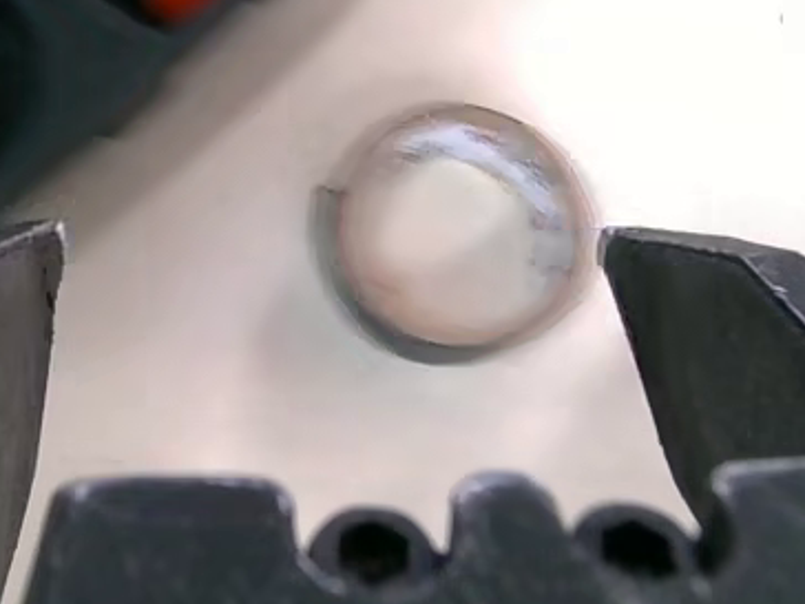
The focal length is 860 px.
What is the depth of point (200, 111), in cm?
16.1
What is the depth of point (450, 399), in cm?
15.2
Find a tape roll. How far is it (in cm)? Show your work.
Position in the image: (472, 136)
Edge pixels: (336, 291), (574, 172)
Size in the image = sqrt((574 - 336)**2 + (291 - 172)**2) = 266 px
Physical size ~ 4.9 cm
Depth = focal length * physical size / size in the image = 860 * 4.9 / 266 = 15.8 cm
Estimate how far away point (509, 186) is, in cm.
15.8
